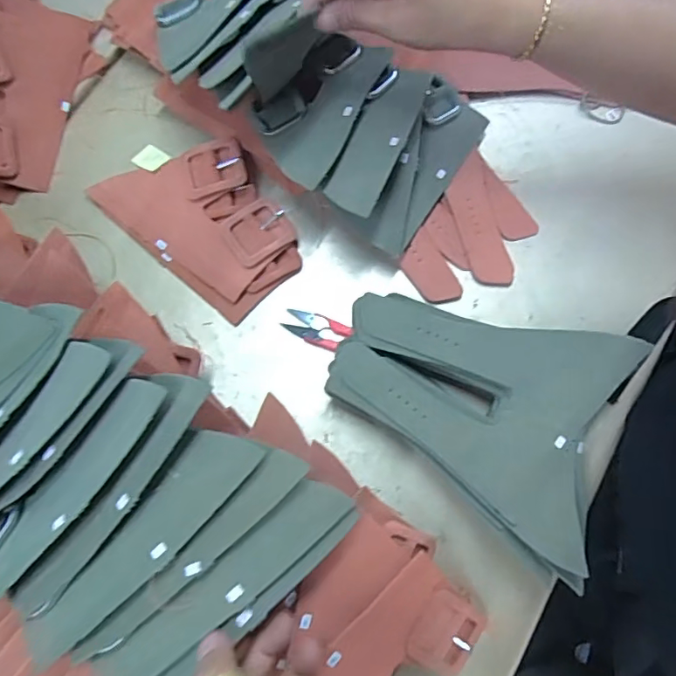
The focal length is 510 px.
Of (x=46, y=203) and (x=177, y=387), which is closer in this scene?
(x=177, y=387)

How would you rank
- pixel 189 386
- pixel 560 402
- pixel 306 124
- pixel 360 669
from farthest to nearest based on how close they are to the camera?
pixel 306 124
pixel 560 402
pixel 360 669
pixel 189 386

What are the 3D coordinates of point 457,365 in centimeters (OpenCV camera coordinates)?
(8.2, 1.9, 35.3)

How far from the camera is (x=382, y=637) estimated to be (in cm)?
32.2

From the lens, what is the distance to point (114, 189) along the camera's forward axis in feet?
1.401

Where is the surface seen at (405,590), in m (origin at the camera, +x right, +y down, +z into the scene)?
(0.043, 0.161, 0.327)

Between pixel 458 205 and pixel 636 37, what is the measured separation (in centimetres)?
15.3

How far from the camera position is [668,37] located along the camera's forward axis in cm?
31.1

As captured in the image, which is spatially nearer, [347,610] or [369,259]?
[347,610]

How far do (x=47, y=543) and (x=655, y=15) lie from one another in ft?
1.503

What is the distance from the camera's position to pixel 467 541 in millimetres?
366

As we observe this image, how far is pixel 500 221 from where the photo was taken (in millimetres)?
421

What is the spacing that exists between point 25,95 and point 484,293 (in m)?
0.412

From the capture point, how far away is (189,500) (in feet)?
0.916

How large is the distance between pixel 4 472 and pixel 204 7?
0.373 metres

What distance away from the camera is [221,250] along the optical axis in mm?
410

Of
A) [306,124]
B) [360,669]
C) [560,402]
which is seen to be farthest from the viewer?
[306,124]

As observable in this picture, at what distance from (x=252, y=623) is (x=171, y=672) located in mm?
43

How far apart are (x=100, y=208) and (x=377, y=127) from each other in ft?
0.769

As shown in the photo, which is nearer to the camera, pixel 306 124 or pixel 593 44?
pixel 593 44

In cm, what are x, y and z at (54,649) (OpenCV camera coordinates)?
(-14.1, 15.5, 25.6)

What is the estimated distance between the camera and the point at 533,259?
1.366 feet

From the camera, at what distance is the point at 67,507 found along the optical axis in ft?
0.884
